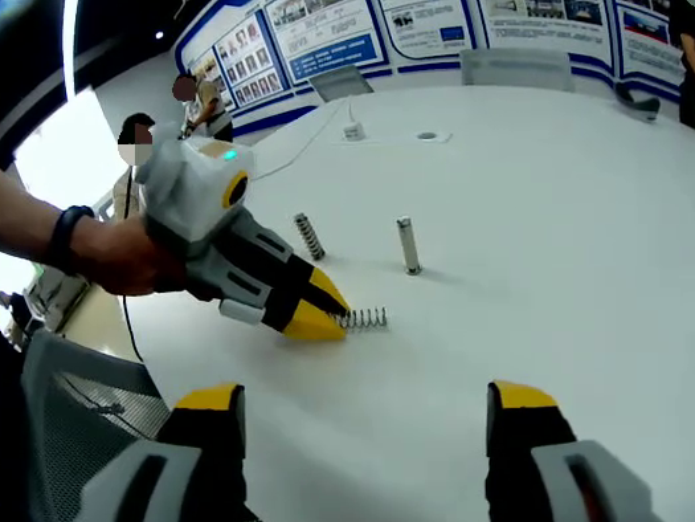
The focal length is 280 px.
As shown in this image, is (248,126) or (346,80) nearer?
(346,80)

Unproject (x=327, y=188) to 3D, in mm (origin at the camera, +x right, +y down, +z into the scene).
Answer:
(-33, -117, 442)

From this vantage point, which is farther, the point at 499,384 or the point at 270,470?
the point at 270,470

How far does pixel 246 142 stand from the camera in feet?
11.93

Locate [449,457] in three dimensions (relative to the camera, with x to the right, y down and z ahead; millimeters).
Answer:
(60, 122, 132)

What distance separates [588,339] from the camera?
145 mm

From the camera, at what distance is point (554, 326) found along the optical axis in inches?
6.54

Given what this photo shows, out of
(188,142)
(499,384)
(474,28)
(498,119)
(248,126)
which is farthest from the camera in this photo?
(248,126)

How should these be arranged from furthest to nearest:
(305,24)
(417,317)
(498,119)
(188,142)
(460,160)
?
(305,24), (498,119), (460,160), (417,317), (188,142)

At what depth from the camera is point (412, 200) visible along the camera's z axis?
345 millimetres

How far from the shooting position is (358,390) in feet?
0.62

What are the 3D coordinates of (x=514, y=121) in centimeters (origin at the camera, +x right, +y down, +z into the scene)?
(35.5, -30.3, 46.7)

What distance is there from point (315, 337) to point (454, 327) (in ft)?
0.35

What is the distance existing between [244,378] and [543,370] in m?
0.24

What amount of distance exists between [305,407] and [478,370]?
0.13m

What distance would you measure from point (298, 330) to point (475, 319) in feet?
0.45

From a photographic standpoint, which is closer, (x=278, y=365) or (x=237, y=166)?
(x=237, y=166)

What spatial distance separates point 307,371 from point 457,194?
0.885 feet

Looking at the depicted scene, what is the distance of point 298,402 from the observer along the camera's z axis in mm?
195

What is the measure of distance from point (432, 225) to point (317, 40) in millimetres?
2692

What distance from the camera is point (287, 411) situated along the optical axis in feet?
0.62

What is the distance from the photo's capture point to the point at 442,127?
515 millimetres

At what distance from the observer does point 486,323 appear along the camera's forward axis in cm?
19.2
